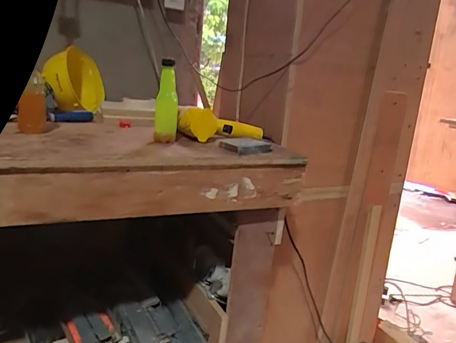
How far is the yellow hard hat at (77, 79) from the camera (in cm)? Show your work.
Opposite edges: (62, 50), (94, 114)
Real size ≈ 23.1 cm
Apparent size = √((94 − 62)² + (114 − 50)²) = 72 px
Focal length ≈ 400 px
Depth = focal length × real size ÷ apparent size = 400 × 23.1 ÷ 72 = 128.3 cm
